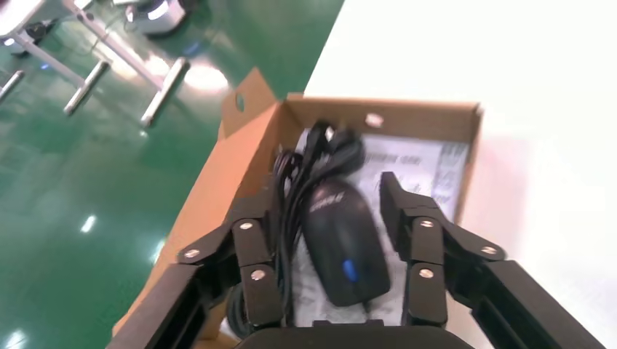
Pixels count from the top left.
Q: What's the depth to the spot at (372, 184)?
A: Roughly 0.29 m.
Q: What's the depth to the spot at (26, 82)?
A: Roughly 2.51 m.
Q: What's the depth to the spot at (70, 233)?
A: Roughly 1.58 m.
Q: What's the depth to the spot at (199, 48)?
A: Roughly 1.96 m.
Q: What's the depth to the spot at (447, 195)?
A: Roughly 0.26 m.
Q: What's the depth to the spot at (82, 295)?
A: Roughly 1.39 m.
